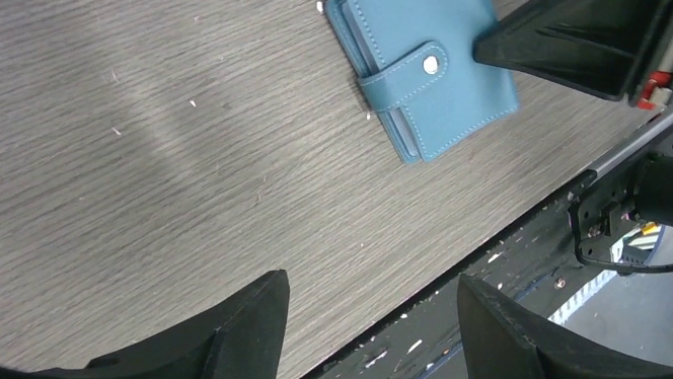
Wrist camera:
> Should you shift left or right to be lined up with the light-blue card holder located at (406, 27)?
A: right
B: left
A
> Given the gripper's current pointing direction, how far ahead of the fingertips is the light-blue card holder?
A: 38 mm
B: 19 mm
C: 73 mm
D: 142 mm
D
